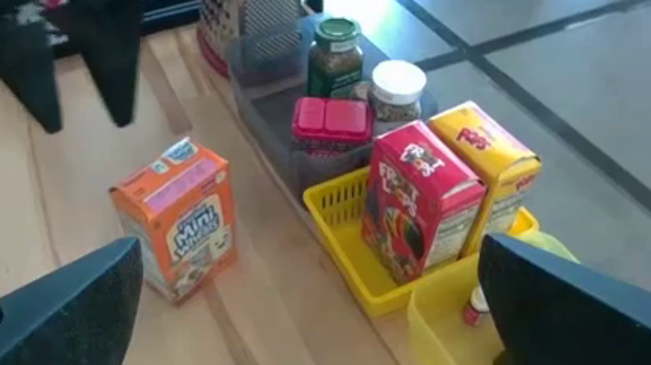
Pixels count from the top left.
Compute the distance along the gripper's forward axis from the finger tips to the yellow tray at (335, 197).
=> 302 mm
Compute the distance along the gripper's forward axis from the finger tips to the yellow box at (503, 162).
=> 224 mm
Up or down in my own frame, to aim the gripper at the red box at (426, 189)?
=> down
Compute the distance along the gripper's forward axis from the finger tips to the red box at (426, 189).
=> 213 mm
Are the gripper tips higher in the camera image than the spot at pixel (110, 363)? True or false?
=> true
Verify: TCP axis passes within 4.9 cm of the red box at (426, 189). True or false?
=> false
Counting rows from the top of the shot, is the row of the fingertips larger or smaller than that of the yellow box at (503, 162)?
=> larger
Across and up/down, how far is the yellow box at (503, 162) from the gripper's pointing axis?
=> right 141 mm, down 55 mm
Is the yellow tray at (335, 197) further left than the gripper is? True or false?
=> false
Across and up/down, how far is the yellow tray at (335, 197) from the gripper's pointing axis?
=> right 40 mm, down 112 mm
